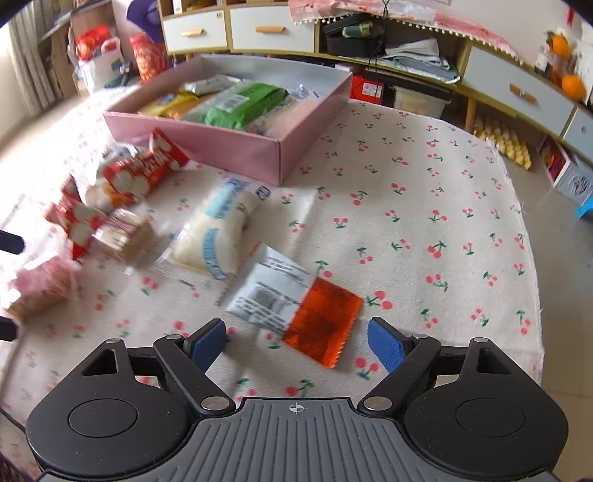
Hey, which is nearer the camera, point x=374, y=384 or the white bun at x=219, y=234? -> point x=374, y=384
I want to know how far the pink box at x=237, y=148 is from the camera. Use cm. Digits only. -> 21.0
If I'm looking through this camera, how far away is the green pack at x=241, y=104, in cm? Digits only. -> 22.3
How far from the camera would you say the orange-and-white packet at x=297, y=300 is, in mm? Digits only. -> 156
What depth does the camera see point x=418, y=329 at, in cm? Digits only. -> 15.7
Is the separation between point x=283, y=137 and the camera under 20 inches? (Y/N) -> Y.
